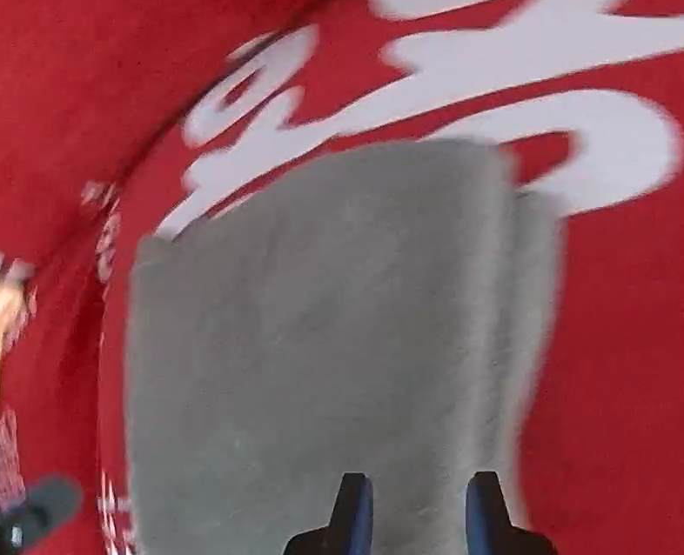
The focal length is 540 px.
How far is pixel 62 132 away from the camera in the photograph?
41.0cm

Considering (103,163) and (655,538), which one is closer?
(655,538)

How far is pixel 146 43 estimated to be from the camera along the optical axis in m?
0.331

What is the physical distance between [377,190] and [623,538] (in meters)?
0.156

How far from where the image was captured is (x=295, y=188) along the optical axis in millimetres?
239

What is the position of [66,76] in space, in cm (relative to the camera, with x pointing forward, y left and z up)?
(34.6, 20.9, 15.6)

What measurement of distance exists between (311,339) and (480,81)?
14.2cm

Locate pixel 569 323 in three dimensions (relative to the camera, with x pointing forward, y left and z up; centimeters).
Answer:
(17.9, -8.1, -1.5)

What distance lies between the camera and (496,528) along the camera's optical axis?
87mm

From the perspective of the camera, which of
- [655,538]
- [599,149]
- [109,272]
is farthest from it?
[109,272]

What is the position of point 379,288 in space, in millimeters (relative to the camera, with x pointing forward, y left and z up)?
(185, -13, -4)

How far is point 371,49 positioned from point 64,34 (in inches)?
8.35

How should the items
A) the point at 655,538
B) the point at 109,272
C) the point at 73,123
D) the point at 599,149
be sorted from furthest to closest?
the point at 109,272 → the point at 73,123 → the point at 599,149 → the point at 655,538

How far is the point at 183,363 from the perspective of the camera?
25.5 centimetres

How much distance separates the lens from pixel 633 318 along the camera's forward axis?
164 mm

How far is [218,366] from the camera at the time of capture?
0.772 ft

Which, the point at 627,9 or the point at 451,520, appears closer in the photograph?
the point at 451,520

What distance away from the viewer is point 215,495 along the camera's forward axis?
0.720 ft

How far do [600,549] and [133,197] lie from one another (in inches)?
19.01

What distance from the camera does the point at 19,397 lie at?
2.045 ft

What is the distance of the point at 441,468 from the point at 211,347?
13.0cm

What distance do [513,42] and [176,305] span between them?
213mm

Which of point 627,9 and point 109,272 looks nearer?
point 627,9
